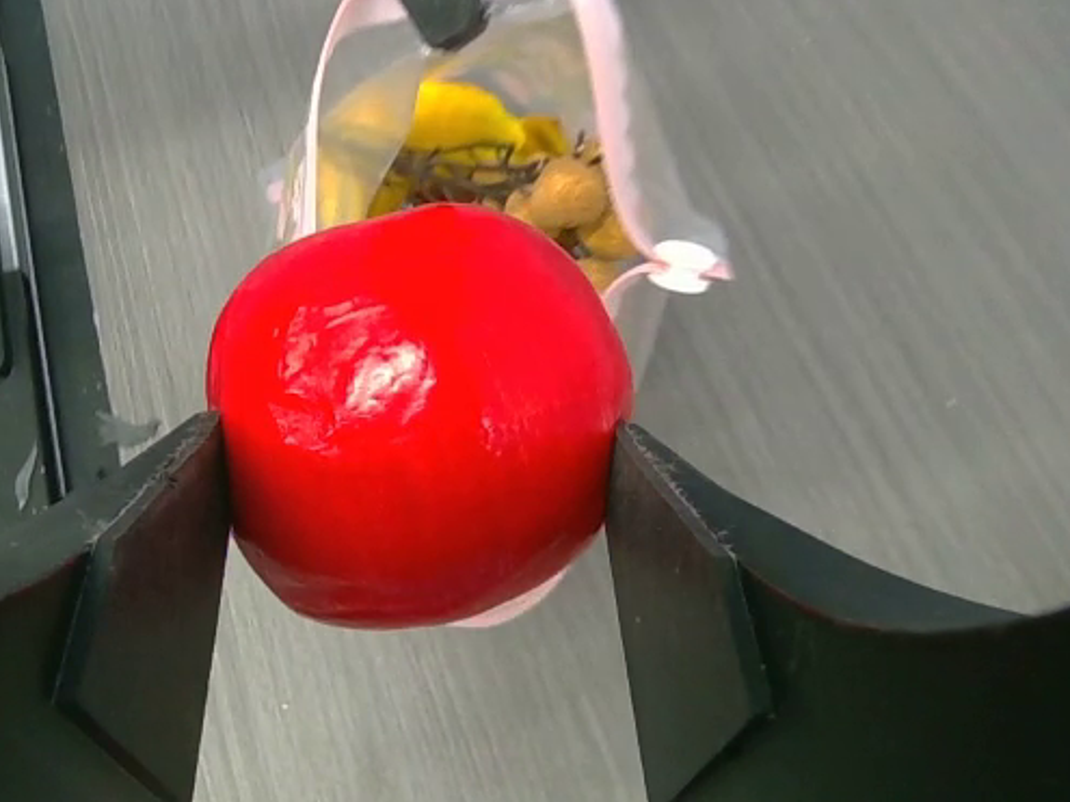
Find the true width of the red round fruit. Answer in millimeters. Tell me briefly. The red round fruit: about 67 millimeters.
